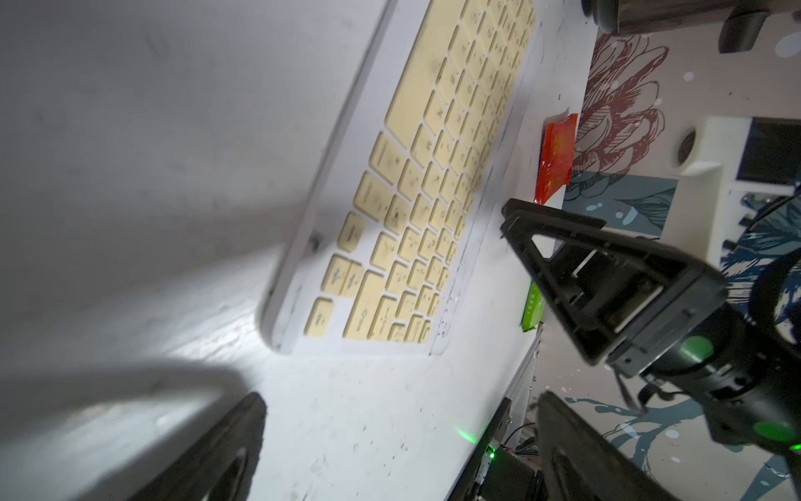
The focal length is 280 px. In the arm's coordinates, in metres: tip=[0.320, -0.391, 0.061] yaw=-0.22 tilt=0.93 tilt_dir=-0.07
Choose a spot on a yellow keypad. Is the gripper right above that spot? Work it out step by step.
Yellow keypad: at (318, 320)
Going straight down, the gripper lands at: (319, 351)
Error right in the picture ≈ 0.001 m
Error up in the picture ≈ 0.014 m
Picture right, in the arm's axes = (cos(yaw), sin(yaw)) = (cos(-0.22), sin(-0.22)) = (0.976, -0.218)
Picture up, in the arm's axes = (-sin(yaw), cos(yaw)) = (0.218, 0.976)
Move = error right × picture right + error up × picture up = 0.001 × (0.976, -0.218) + 0.014 × (0.218, 0.976) = (0.004, 0.013) m
Target = tip + move = (0.320, -0.391) + (0.004, 0.013) = (0.324, -0.378) m
Distance to move = √(0.004² + 0.013²) = 0.014 m
Lined up (within 0.02 m)? 0.014 < 0.02, so yes
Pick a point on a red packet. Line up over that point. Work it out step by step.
Red packet: at (560, 132)
Going straight down, the gripper lands at: (319, 351)
Error right in the picture ≈ 0.317 m
Error up in the picture ≈ 0.081 m
Picture right, in the arm's axes = (cos(yaw), sin(yaw)) = (cos(-0.22), sin(-0.22)) = (0.976, -0.218)
Picture up, in the arm's axes = (-sin(yaw), cos(yaw)) = (0.218, 0.976)
Move = error right × picture right + error up × picture up = 0.317 × (0.976, -0.218) + 0.081 × (0.218, 0.976) = (0.327, 0.010) m
Target = tip + move = (0.320, -0.391) + (0.327, 0.010) = (0.647, -0.381) m
Distance to move = √(0.327² + 0.010²) = 0.327 m
Lined up before the move (within 0.02 m)? 0.327 ≥ 0.02, so no
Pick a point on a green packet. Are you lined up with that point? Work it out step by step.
Green packet: at (527, 322)
Going straight down, the gripper lands at: (319, 351)
Error right in the picture ≈ 0.337 m
Error up in the picture ≈ -0.163 m, ignoring height (the point only appears above the landing spot because of the viewpoint)
Picture right, in the arm's axes = (cos(yaw), sin(yaw)) = (cos(-0.22), sin(-0.22)) = (0.976, -0.218)
Picture up, in the arm's axes = (-sin(yaw), cos(yaw)) = (0.218, 0.976)
Move = error right × picture right + error up × picture up = 0.337 × (0.976, -0.218) + (-0.163) × (0.218, 0.976) = (0.293, -0.233) m
Target = tip + move = (0.320, -0.391) + (0.293, -0.233) = (0.613, -0.624) m
Distance to move = √(0.293² + (-0.233)²) = 0.374 m
Lined up (within 0.02 m)? 0.374 ≥ 0.02, so no
